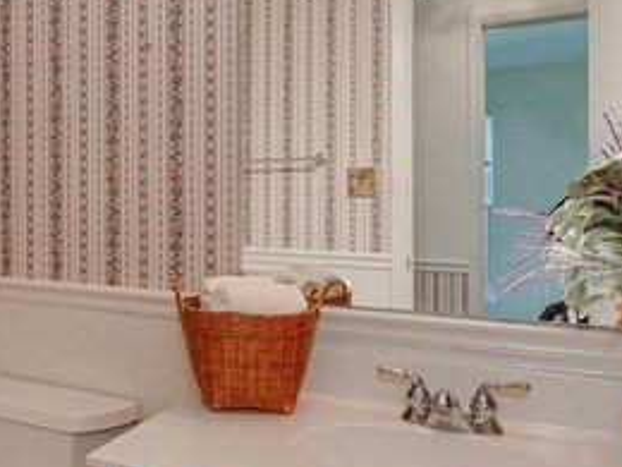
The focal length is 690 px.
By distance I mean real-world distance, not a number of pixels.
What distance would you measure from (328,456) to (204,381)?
263 mm

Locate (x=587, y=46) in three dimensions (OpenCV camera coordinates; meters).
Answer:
(0.47, -0.34, 1.36)

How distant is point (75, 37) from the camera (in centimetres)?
166

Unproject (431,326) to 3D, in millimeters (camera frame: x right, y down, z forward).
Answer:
(209, 173, 1415)

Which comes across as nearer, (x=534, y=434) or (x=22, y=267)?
(x=534, y=434)

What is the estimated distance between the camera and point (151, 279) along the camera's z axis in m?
1.63

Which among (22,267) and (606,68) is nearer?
(606,68)

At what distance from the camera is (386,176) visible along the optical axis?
4.83 feet

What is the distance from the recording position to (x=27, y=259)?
176 cm

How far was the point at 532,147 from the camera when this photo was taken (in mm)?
1384

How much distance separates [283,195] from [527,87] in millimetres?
502

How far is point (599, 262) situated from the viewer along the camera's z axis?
1.17 meters

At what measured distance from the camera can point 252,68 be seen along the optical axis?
60.0 inches

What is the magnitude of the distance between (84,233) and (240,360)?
62 centimetres

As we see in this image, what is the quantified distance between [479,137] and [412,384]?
0.48m

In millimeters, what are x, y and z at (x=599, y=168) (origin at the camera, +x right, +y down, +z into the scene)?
(417, -103, 1186)

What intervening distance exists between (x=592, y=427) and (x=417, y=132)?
60cm

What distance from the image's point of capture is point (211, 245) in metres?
1.58

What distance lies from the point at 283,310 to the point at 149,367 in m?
0.47

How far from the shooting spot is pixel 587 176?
3.93 ft
